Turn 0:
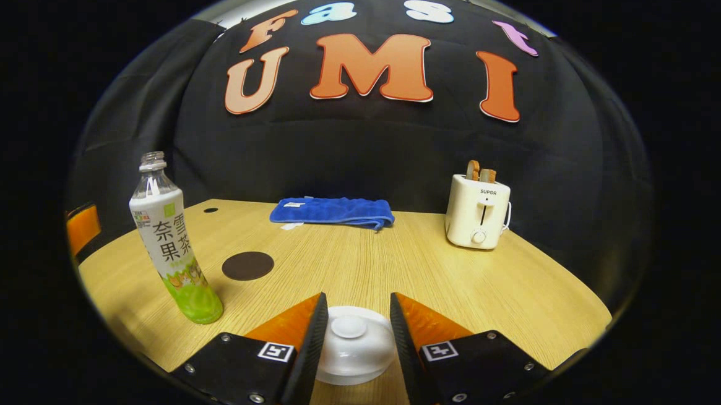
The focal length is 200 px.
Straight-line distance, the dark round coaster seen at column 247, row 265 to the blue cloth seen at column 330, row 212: 11.9 inches.
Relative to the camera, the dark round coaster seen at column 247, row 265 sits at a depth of 10.8 inches.
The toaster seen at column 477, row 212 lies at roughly 14.0 inches from the camera.
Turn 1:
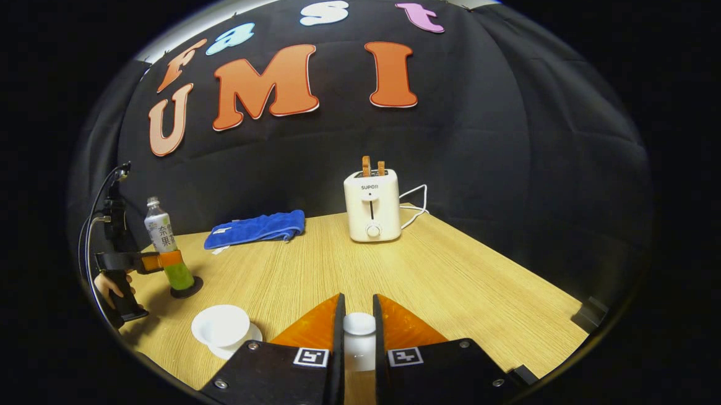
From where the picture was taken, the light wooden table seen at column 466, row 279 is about 9.8 inches away.
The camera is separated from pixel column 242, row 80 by 17.9 inches.
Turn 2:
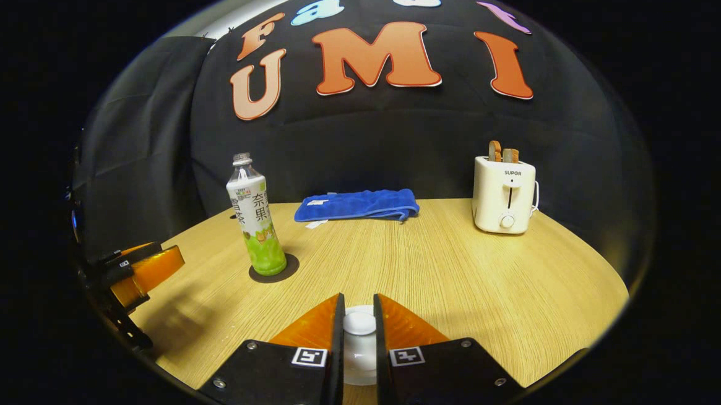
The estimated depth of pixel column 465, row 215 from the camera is 18.1 inches.
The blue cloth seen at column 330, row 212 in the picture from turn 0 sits 21.4 inches from the camera.
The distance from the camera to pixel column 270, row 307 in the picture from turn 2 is 7.9 inches.
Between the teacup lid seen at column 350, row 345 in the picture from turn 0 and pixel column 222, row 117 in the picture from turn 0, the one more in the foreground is the teacup lid seen at column 350, row 345 in the picture from turn 0.
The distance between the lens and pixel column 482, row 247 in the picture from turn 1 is 12.9 inches.
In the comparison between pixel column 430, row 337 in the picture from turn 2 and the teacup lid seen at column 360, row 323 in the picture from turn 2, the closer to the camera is pixel column 430, row 337 in the picture from turn 2.
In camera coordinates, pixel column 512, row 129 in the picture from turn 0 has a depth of 18.4 inches.
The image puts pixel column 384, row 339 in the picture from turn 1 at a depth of 3.1 inches.
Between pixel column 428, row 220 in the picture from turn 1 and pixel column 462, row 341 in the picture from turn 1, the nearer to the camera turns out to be pixel column 462, row 341 in the picture from turn 1.
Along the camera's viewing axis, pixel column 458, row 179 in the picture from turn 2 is 22.0 inches out.
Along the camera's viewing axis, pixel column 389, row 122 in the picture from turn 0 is 21.3 inches out.
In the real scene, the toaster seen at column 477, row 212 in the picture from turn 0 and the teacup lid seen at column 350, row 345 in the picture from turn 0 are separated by 14.5 inches, point to point.
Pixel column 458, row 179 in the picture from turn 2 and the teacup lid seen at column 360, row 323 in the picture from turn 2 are 22.5 inches apart.
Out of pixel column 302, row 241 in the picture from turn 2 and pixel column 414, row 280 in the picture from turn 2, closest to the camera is pixel column 414, row 280 in the picture from turn 2.
